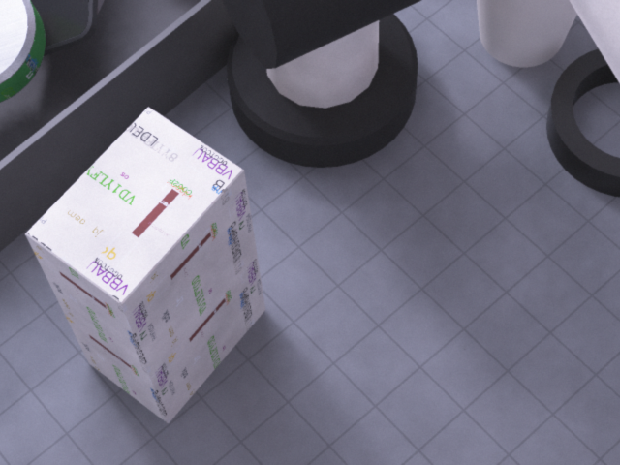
Depth comparison of the box at (154, 262) and point (47, 163): the farther is point (47, 163).
By my estimate, point (386, 378) is 77.1 cm from the camera.
The picture puts point (361, 298) at a depth of 79.7 cm.
Point (409, 21) sits 89.6 cm from the camera.
